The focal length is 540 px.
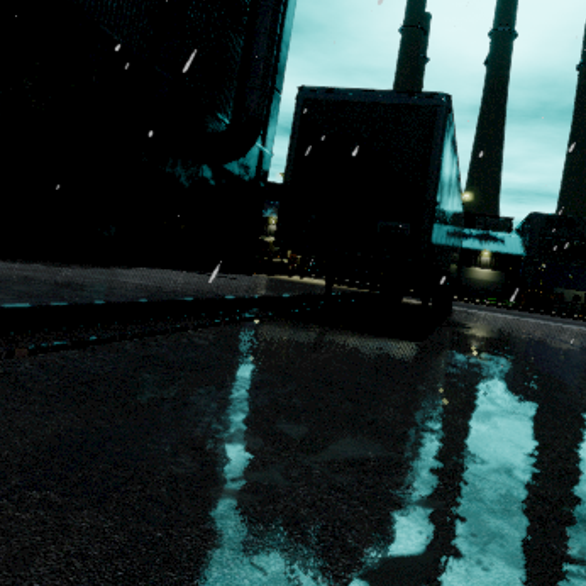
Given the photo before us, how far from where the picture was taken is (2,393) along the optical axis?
9.95 feet

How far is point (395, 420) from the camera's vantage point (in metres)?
3.66

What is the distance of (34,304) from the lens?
4495mm

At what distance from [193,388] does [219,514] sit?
5.73 ft

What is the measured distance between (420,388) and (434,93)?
5610 mm

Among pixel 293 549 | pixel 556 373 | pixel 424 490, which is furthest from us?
pixel 556 373

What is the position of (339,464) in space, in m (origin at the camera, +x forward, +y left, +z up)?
(2.70, -0.23, -0.81)

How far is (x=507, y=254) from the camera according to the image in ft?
190

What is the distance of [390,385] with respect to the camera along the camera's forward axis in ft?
15.9

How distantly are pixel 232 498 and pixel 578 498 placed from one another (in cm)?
171

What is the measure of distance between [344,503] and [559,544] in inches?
32.9

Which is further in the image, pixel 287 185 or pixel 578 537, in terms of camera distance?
pixel 287 185

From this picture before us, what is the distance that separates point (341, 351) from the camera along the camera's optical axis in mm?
6438

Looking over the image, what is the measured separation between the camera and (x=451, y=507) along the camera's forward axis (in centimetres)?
239

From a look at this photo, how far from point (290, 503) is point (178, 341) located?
348cm

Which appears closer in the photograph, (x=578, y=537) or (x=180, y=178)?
(x=578, y=537)

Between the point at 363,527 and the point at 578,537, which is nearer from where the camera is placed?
the point at 363,527

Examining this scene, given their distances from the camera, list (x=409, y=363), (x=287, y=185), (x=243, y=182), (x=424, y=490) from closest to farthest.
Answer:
(x=424, y=490) < (x=409, y=363) < (x=287, y=185) < (x=243, y=182)

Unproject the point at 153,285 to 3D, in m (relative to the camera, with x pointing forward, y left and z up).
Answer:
(8.67, 2.19, 0.16)

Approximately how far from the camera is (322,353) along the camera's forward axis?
6094 mm

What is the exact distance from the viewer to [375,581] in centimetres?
174

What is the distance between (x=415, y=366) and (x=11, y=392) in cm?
421

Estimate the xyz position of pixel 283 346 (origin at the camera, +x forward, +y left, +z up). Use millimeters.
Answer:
(6166, 92, -568)
